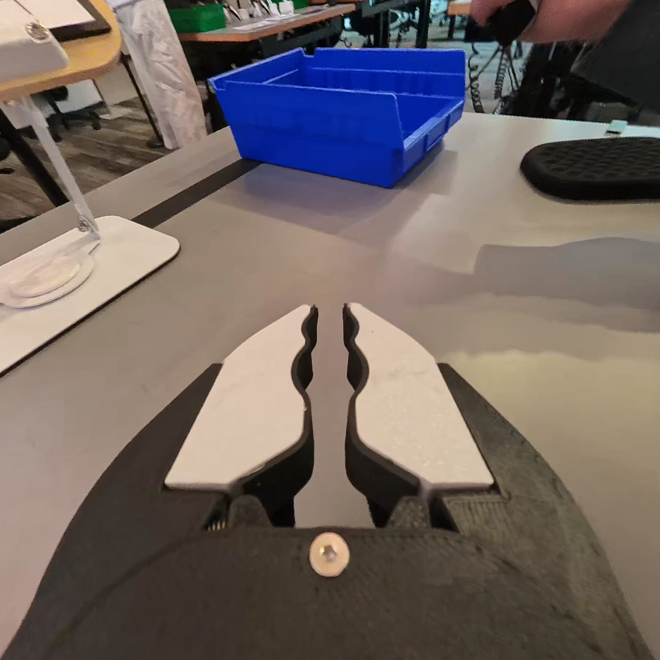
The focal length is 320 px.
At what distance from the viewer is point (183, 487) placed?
6.2 cm

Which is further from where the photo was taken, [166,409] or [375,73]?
[375,73]

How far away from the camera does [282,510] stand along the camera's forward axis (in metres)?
0.066

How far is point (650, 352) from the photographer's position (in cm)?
22.0

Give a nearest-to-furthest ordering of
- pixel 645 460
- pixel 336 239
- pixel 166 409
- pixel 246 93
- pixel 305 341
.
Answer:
pixel 166 409
pixel 305 341
pixel 645 460
pixel 336 239
pixel 246 93

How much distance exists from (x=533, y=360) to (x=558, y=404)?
3.4 centimetres

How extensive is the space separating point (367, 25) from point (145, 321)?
4011 millimetres

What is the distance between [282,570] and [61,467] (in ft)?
0.753

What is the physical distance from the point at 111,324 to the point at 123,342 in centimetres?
2.9

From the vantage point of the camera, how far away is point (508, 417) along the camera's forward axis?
19.8cm

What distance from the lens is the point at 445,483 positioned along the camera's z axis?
2.38 inches

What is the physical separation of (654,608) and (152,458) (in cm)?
21.3

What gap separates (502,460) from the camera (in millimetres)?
65

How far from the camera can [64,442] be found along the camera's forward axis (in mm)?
211

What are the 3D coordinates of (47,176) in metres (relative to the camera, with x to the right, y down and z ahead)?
(-1.334, -0.719, 1.510)

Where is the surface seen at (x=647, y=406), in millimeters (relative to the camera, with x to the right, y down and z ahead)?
(197, 48, 195)

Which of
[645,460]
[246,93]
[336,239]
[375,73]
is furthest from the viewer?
[375,73]

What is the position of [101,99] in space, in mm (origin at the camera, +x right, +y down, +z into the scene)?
(-2556, -2561, 3590)

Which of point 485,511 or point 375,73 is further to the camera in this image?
point 375,73

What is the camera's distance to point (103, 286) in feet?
1.029

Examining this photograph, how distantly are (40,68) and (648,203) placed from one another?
22.16 inches

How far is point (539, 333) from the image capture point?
0.239 metres
